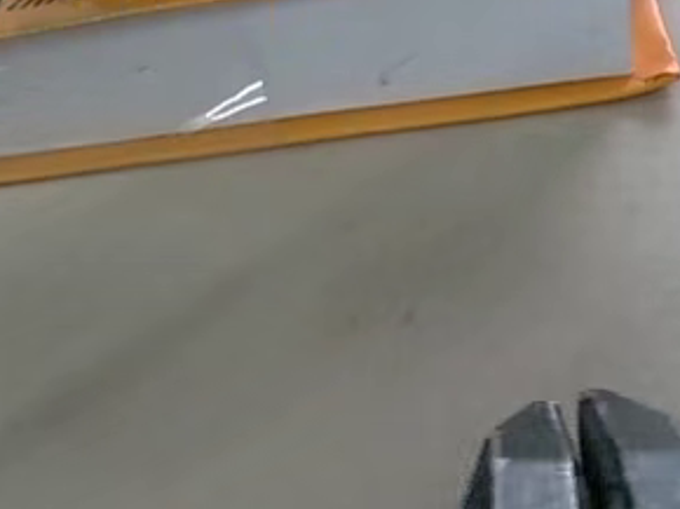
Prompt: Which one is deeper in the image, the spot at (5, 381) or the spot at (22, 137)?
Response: The spot at (22, 137)

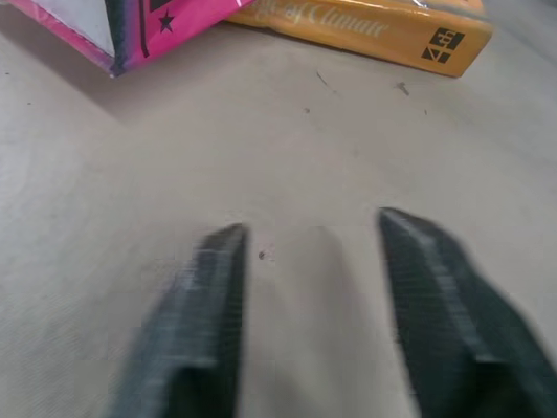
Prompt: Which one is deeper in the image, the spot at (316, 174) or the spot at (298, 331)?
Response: The spot at (316, 174)

